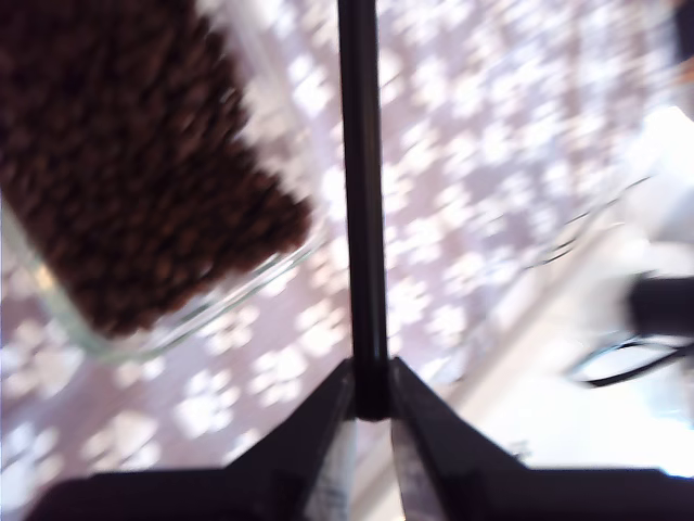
Point column 331, row 322 and the black spoon at column 360, row 217: which is further from the camera?
Probably point column 331, row 322.

Point column 336, row 98 and point column 367, row 70: which is further from the camera?
Probably point column 336, row 98.

Point column 213, row 474 and point column 438, row 417: which is further from the camera?
Probably point column 438, row 417.

Point column 317, row 415 and point column 258, row 176: which is further from the camera?
Probably point column 258, row 176.

Can you measure the black spoon at column 360, row 217 to point column 258, row 176?
Roughly 12.4 centimeters in a straight line.

